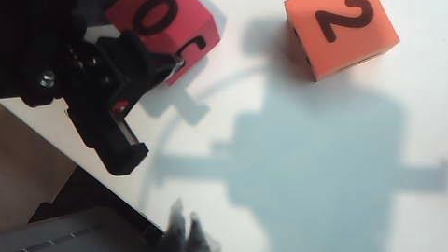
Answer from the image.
Q1. Splitting the picture with one vertical line so the red block near 160,9 and the orange block near 338,19 land on different sides, which side gets the red block near 160,9: right or left? Format: JSON
A1. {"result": "left"}

Q2. A point further along the ray from the red block near 160,9 past the orange block near 338,19 lies on which side of the orange block near 338,19, right or left? Format: JSON
A2. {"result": "right"}

